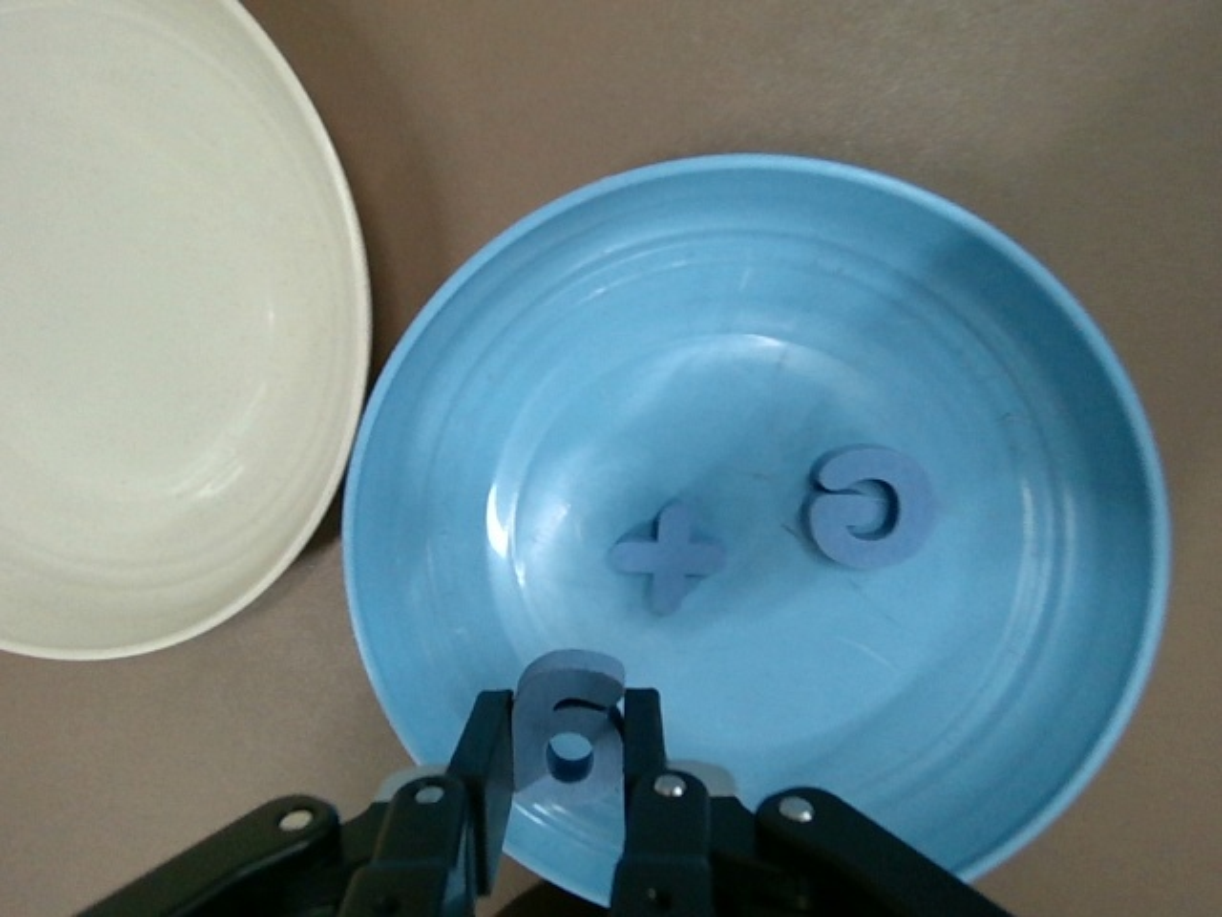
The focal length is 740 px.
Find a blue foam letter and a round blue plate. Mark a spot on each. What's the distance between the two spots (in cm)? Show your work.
Blue foam letter: at (571, 711), depth ≈ 13.9 cm
Round blue plate: at (993, 384), depth ≈ 18.2 cm
Difference across the image ≈ 12.2 cm
Depth difference = 18.2 - 13.9 = 4.3 cm
Total distance = √(difference across the image² + depth difference²) = √(12.2² + 4.3²) = 12.9 cm
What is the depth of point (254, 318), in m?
0.210
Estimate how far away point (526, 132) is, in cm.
19.4
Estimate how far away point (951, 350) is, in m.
0.182
